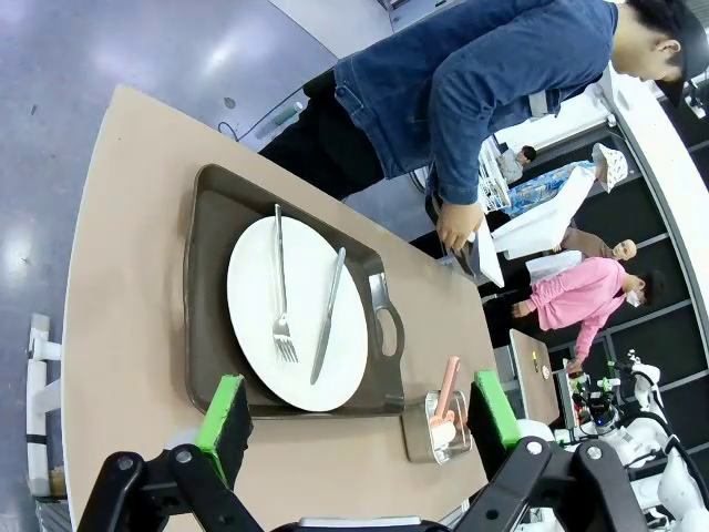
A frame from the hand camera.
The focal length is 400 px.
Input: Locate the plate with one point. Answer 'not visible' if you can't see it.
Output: (302, 298)
